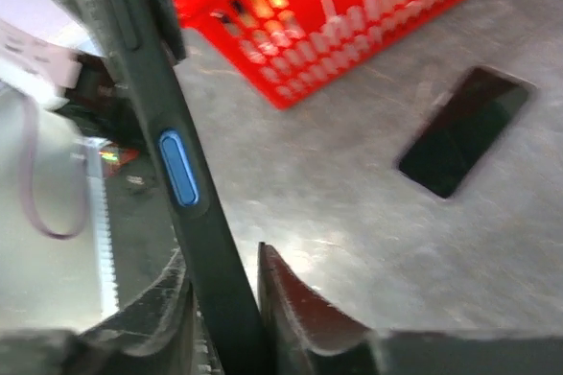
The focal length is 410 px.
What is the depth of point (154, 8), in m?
0.120
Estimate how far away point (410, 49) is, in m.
0.485
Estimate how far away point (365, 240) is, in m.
0.442
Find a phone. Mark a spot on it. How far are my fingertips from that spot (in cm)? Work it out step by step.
Where the fingertips would meet: at (231, 254), depth ≈ 14.9 cm
Phone: at (468, 123), depth ≈ 43.1 cm
Ahead = object depth - fingertip depth = 43.1 - 14.9 = 28.2 cm
Right of the fingertips ≈ 24.5 cm
Down from the fingertips ≈ -10.4 cm
Distance = sqrt(ahead^2 + right^2 + down^2) = sqrt(28.2^2 + 24.5^2 + (-10.4)^2) = 38.8 cm
